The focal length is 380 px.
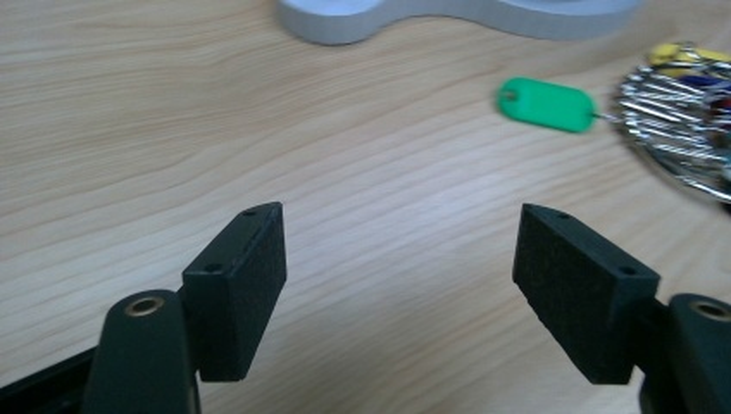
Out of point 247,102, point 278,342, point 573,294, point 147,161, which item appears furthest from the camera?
point 247,102

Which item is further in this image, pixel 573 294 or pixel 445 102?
pixel 445 102

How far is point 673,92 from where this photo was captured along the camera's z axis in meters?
0.19

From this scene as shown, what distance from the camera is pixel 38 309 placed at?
0.12 m

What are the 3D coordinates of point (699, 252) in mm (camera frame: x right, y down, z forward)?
(135, 18, 151)

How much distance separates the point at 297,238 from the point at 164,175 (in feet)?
0.19

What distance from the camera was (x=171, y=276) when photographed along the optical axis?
0.12 meters

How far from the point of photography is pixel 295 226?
138mm

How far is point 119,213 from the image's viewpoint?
0.13 meters

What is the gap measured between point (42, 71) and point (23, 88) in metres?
0.01

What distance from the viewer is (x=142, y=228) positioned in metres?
0.13

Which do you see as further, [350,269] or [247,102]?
[247,102]

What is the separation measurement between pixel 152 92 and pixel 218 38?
0.145 ft

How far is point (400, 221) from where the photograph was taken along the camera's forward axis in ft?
0.47

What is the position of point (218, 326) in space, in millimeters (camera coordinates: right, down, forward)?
(-26, 21, 67)

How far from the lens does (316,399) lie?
0.11 meters

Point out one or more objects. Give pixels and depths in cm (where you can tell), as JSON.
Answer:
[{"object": "green tag", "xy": [547, 104], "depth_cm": 17.5}, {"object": "metal key rings", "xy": [681, 130]}]

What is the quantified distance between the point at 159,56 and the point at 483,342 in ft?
0.61
